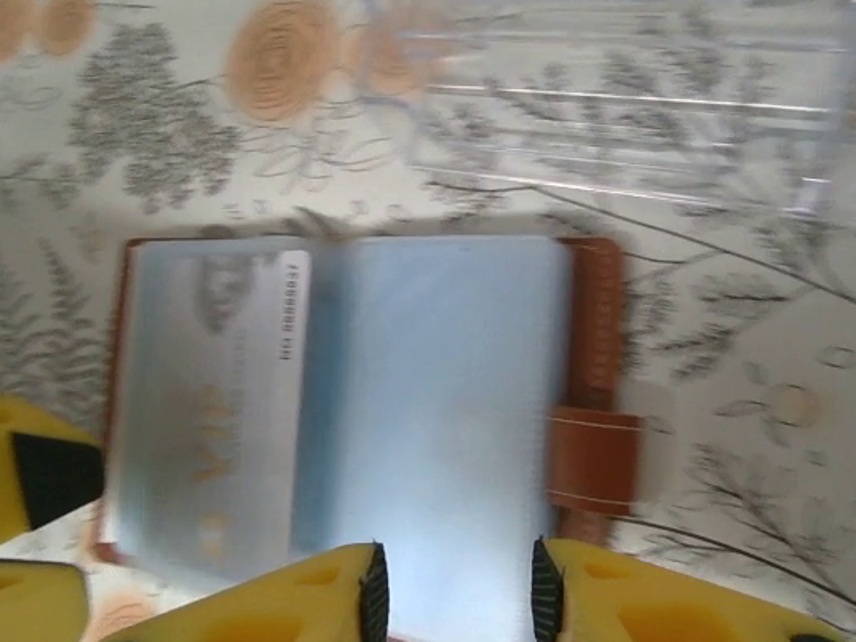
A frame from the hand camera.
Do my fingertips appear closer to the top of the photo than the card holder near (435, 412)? No.
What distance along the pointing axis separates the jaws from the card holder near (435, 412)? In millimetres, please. About 57 millimetres.
